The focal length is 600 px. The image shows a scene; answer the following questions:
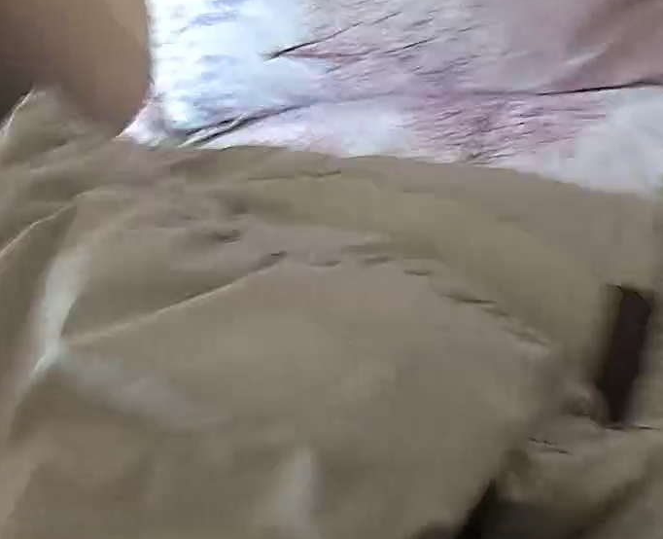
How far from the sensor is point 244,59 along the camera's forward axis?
1.297 ft

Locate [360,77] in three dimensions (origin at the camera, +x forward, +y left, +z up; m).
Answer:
(0.361, -0.014, 0.120)

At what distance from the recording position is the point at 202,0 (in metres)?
0.382

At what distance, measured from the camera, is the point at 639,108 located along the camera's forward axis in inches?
10.28

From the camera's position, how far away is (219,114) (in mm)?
437

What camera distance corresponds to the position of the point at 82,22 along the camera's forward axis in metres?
0.685

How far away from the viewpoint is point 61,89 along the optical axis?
79.6 cm

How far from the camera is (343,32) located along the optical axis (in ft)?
1.132

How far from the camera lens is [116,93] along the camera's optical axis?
771mm

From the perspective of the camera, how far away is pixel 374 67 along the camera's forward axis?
1.147 feet

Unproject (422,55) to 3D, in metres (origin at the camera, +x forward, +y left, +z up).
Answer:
(0.329, -0.047, 0.124)

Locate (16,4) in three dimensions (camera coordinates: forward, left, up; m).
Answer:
(0.660, 0.425, 0.366)
